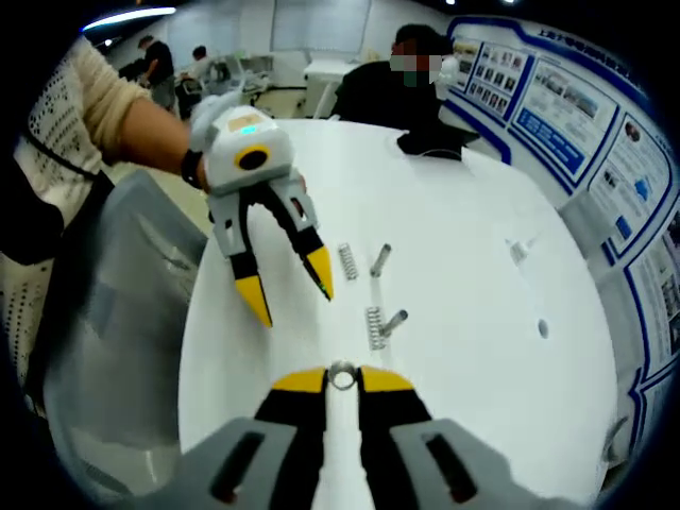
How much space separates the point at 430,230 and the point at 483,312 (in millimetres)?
173

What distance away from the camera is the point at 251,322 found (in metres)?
0.244

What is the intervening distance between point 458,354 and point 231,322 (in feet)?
0.969

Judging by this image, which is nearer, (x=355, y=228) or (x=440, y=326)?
(x=440, y=326)

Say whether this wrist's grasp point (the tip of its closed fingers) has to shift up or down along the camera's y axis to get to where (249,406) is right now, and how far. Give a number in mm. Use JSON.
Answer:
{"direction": "down", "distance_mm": 94}

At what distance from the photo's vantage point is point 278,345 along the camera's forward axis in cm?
23.5

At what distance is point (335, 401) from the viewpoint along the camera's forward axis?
0.209m

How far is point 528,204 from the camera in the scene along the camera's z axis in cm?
56.0

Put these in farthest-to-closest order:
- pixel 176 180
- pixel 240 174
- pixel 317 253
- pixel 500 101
1. pixel 500 101
2. pixel 176 180
3. pixel 317 253
4. pixel 240 174

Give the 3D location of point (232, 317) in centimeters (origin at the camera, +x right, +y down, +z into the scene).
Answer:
(-13.7, 6.7, 24.3)

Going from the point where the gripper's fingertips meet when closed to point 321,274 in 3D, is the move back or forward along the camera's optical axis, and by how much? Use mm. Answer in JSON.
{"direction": "forward", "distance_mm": 73}

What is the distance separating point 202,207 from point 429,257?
163.7 centimetres

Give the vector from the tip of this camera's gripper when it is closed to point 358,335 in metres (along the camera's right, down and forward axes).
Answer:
(0.013, 0.025, 0.131)

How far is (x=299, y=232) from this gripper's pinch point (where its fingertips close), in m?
0.122

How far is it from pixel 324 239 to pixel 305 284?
8.0 centimetres

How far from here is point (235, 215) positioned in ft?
0.587

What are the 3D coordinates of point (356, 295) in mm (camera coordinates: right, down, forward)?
(16, 44, 286)

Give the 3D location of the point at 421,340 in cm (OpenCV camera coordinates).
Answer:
(9.9, 10.0, 26.2)

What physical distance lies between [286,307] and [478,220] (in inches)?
16.97

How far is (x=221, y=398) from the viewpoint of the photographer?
0.186 metres

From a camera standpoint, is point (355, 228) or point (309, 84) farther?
point (309, 84)

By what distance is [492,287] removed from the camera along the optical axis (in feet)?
1.077

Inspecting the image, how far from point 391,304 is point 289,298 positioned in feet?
0.432

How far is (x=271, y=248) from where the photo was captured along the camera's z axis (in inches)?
12.15

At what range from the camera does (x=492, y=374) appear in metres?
0.240

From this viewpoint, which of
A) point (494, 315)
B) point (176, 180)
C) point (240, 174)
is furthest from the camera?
point (176, 180)
